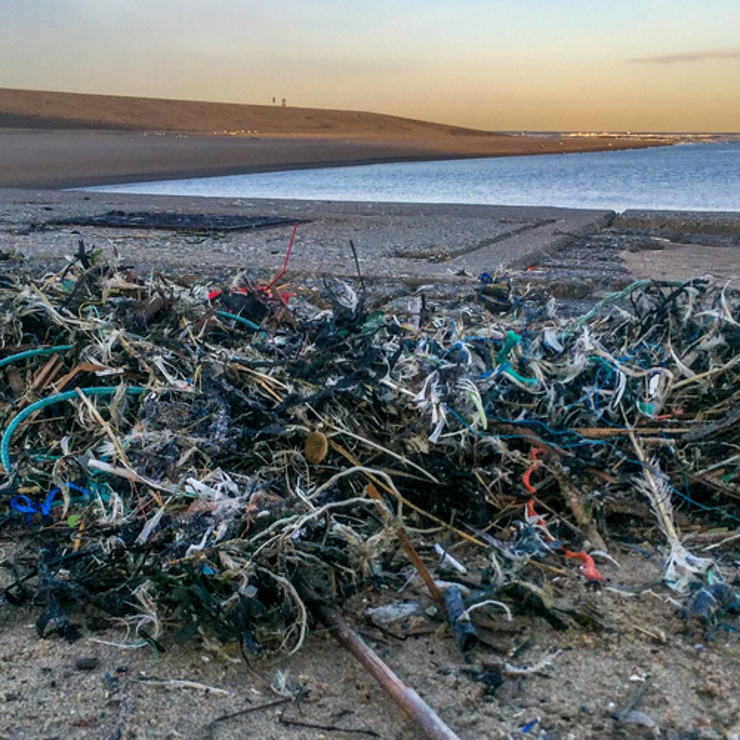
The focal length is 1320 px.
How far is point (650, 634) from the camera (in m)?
1.780
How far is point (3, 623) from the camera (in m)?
1.805
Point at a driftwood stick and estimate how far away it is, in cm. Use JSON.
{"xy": [407, 546], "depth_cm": 183.1}
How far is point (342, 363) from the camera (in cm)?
225.9
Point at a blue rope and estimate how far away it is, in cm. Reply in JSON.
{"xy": [43, 506], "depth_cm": 204.2}
